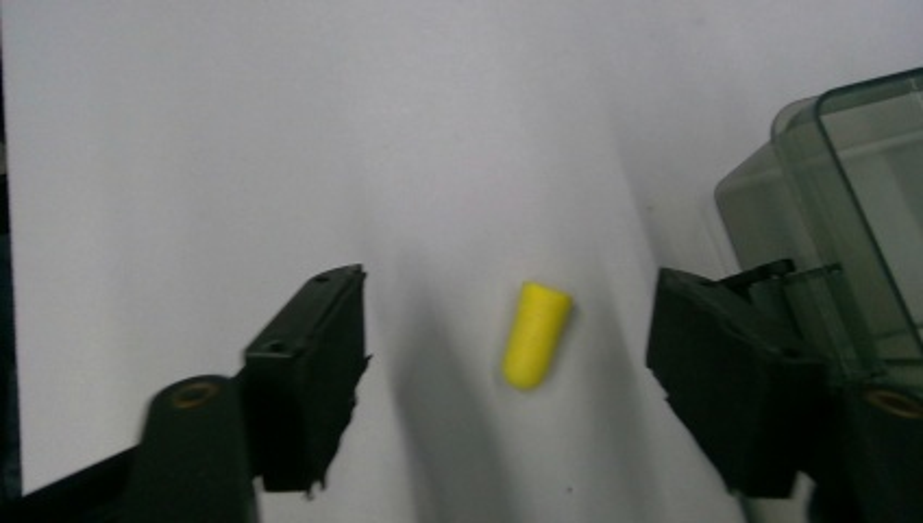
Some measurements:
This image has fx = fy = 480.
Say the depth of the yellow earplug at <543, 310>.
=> 10.9 cm
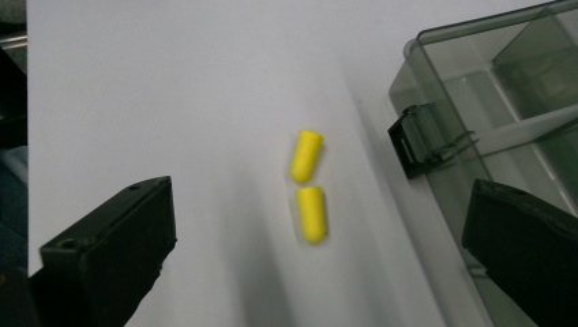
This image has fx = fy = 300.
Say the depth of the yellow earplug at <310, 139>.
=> 14.1 cm
